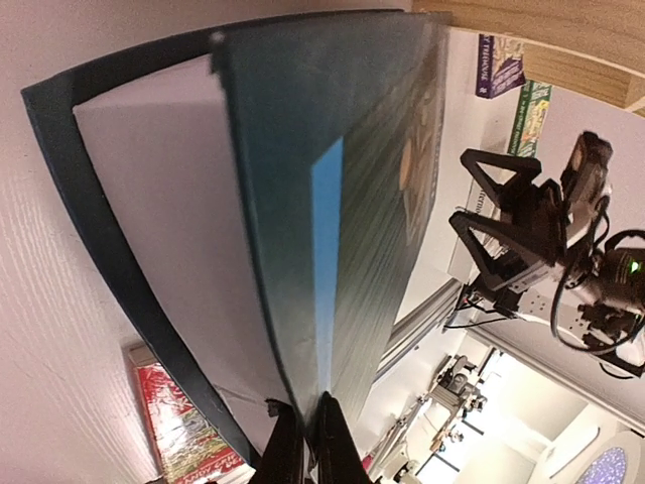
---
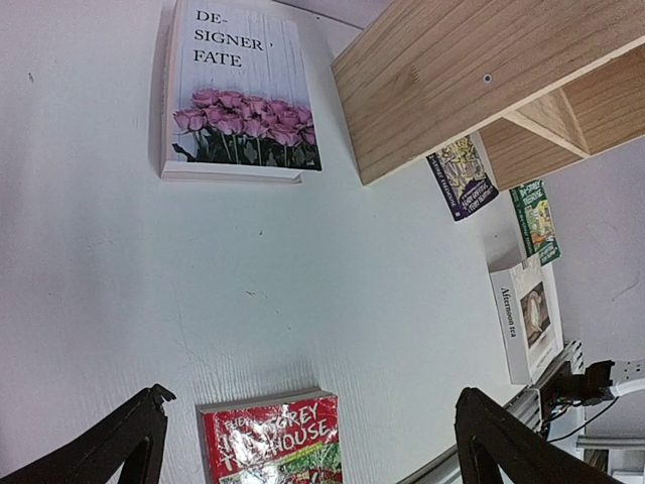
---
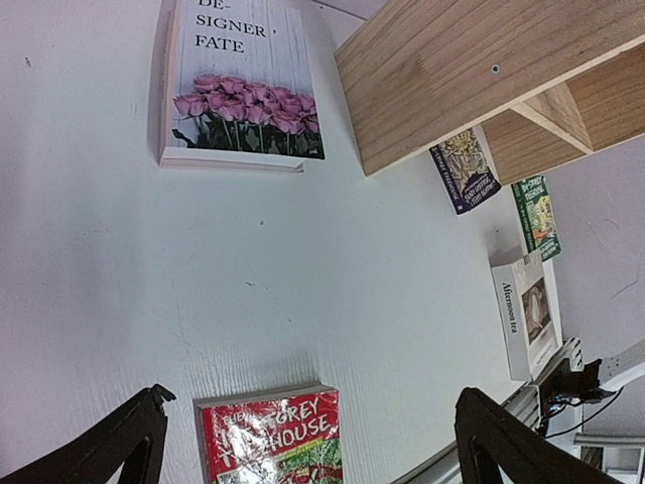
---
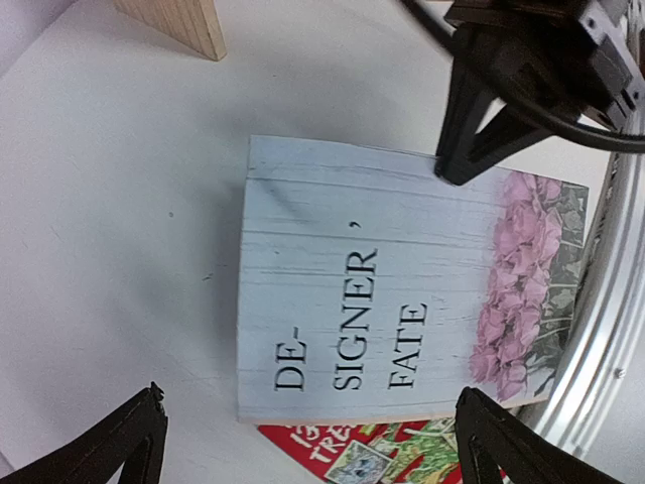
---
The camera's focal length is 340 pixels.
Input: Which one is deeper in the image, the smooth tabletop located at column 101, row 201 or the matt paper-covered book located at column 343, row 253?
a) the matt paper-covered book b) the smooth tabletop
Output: b
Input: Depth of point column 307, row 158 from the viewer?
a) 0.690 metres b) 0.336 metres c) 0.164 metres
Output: c
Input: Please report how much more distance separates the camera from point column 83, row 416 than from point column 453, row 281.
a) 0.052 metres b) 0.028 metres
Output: a
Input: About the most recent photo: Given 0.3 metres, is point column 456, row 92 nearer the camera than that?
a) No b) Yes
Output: b
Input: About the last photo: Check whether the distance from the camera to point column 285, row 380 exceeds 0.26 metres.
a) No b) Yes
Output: a
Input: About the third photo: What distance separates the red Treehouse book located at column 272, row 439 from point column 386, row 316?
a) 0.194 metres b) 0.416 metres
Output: a
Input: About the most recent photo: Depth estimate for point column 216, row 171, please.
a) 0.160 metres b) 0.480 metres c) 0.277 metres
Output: c
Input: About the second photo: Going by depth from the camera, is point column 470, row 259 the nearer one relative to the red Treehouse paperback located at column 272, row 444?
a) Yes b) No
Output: b
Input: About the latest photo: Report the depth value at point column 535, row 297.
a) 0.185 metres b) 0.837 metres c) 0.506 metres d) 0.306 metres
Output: a
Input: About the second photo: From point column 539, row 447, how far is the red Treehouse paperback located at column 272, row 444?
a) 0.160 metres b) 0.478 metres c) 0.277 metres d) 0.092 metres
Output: c
